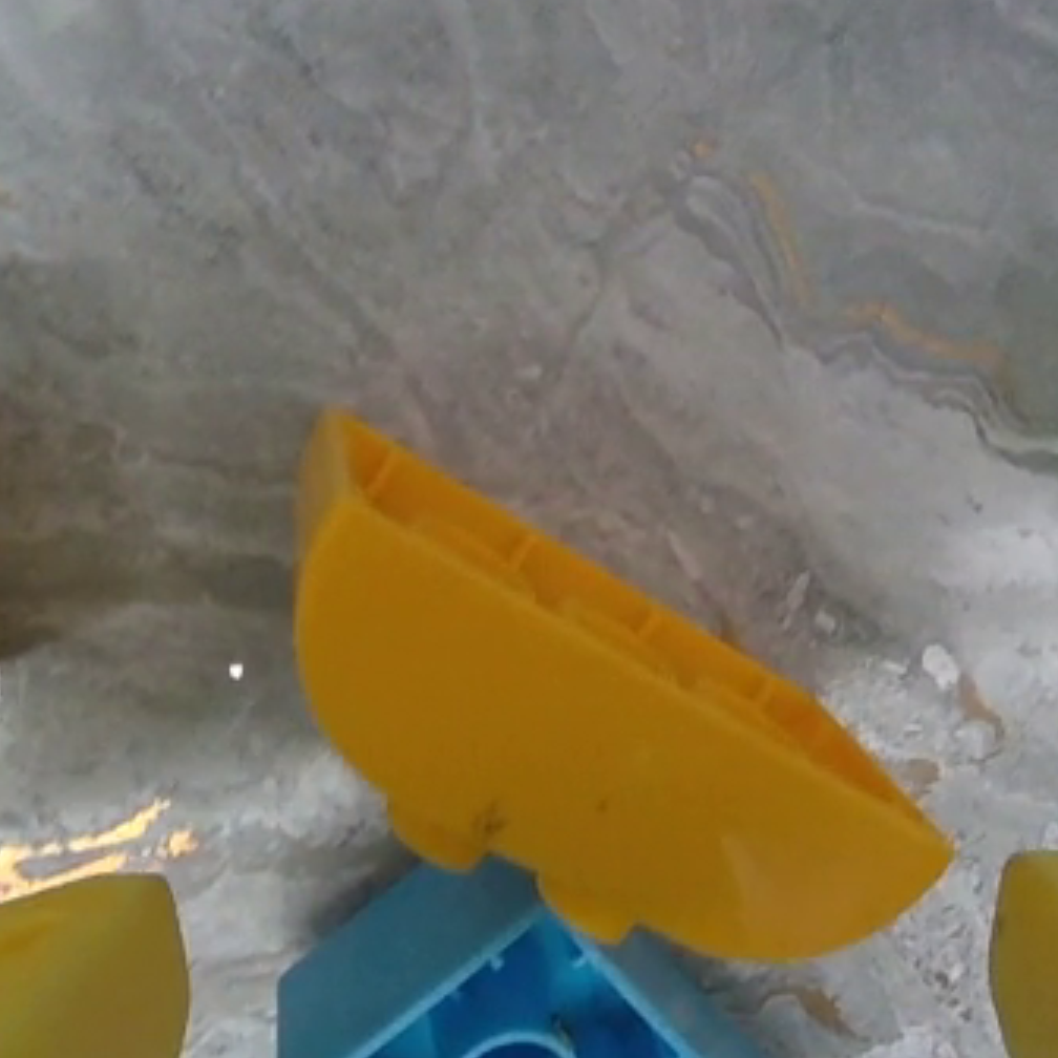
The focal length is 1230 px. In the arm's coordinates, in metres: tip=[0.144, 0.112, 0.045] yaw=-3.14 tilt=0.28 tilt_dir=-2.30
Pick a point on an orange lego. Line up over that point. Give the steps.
Orange lego: at (540, 719)
Where the gripper would land: (570, 868)
Gap right in the image ≈ -0.002 m
Gap up in the image ≈ 0.014 m
Image right, in the arm's axes = (cos(yaw), sin(yaw)) = (cos(-3.14), sin(-3.14)) = (-1.000, -0.002)
Image up, in the arm's axes = (-sin(yaw), cos(yaw)) = (0.002, -1.000)
Move = gap right × image right + gap up × image up = -0.002 × (-1.000, -0.002) + 0.014 × (0.002, -1.000) = (0.002, -0.014) m
Target = tip + move = (0.144, 0.112) + (0.002, -0.014) = (0.146, 0.098) m
Distance to move = √(0.002² + (-0.014)²) = 0.014 m
Already lined up (within 0.02 m)? 0.014 < 0.02, so yes
